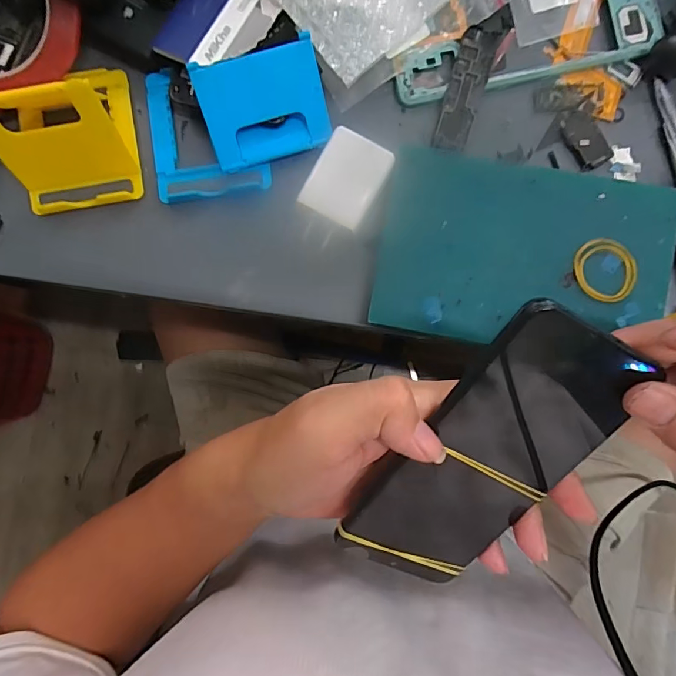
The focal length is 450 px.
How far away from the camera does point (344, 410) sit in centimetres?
18.3

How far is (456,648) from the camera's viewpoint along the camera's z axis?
0.230 metres

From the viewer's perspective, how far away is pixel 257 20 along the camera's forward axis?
258mm

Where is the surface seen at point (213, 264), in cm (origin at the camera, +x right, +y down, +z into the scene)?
(-7.9, -4.6, 28.4)

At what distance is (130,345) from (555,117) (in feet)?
3.144

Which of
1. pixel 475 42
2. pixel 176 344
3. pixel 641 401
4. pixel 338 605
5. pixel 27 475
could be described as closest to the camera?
pixel 641 401

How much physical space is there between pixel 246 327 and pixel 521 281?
1.383 feet

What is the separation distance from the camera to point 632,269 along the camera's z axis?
25.7cm

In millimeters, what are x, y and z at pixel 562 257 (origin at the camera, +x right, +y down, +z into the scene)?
(129, -46, 259)

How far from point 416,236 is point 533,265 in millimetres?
69

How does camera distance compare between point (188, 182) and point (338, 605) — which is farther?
point (188, 182)

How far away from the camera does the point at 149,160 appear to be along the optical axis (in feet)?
0.922

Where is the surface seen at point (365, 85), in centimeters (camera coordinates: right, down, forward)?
(1.7, -15.6, 27.9)

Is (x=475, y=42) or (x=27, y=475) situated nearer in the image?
(x=475, y=42)

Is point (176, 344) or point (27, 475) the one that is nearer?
point (176, 344)

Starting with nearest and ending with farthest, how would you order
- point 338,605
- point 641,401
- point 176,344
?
point 641,401 < point 338,605 < point 176,344

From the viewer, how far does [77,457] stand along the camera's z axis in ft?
3.219

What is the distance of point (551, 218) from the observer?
10.22 inches

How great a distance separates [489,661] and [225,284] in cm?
25.0

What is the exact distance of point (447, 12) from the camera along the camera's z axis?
0.274 meters

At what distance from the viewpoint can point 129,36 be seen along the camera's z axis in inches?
10.48

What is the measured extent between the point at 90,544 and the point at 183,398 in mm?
259

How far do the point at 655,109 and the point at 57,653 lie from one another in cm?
48.6
